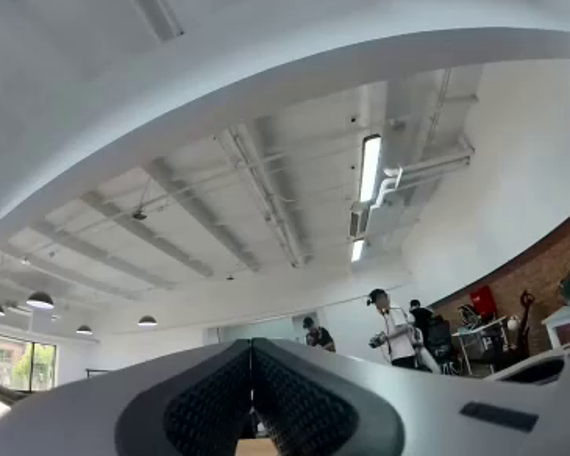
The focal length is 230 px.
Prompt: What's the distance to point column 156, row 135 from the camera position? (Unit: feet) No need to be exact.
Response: ~3 feet.

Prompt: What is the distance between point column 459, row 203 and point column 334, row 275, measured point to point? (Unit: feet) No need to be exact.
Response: ~12 feet.

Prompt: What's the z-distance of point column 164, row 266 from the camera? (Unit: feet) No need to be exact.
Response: ~19 feet.

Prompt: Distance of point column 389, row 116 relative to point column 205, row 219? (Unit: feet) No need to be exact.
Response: ~11 feet.

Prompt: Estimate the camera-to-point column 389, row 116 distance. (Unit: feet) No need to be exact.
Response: ~9 feet.

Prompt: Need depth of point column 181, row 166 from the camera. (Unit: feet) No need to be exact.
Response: ~10 feet.

